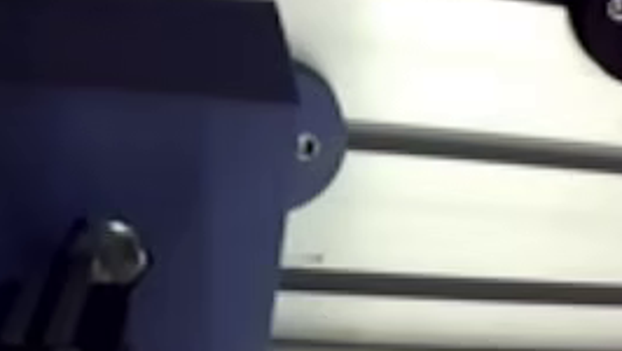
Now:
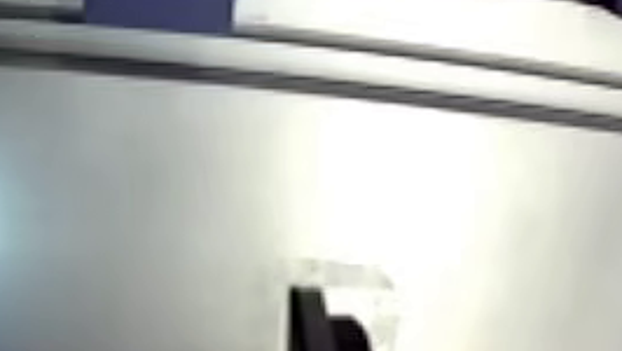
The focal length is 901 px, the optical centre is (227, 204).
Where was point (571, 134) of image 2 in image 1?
out of view
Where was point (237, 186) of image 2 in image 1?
out of view
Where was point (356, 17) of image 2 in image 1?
[488, 249]
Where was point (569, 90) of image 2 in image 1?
out of view
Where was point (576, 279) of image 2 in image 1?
out of view
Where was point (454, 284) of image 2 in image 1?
out of view
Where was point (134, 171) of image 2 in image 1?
out of view
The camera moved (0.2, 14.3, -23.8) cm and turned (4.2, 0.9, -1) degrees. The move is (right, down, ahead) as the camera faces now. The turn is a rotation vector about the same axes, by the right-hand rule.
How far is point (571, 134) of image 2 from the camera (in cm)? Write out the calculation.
Match in image 1: out of view, so can't triangulate
Estimated depth ≈ 52.8 cm
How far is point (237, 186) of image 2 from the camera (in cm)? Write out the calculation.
Match in image 1: out of view, so can't triangulate
Estimated depth ≈ 53.9 cm
